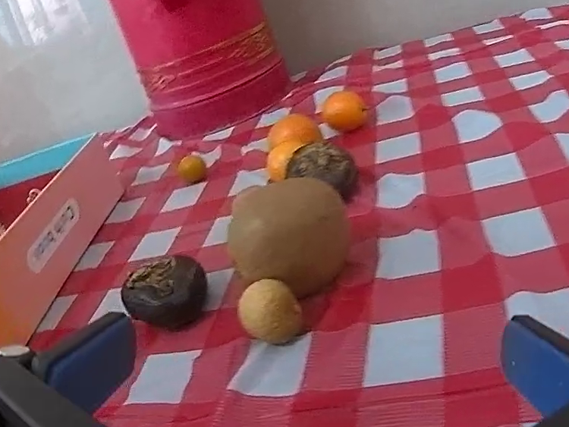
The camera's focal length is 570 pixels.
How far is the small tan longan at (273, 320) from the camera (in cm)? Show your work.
Physical size ≈ 2.9 cm
Edges: (254, 282), (285, 343)
Size in pixels = √((285 - 254)² + (343 - 282)²) = 68 px
Distance = focal length · physical size / size in pixels = 570 · 2.9 / 68 = 24.3 cm
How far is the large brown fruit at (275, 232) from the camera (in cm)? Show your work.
Physical size ≈ 5.5 cm
Edges: (230, 224), (349, 245)
Size in pixels = √((349 - 230)² + (245 - 224)²) = 121 px
Distance = focal length · physical size / size in pixels = 570 · 5.5 / 121 = 25.9 cm
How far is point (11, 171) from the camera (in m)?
0.462
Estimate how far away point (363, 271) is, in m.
0.265
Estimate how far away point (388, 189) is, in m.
0.327
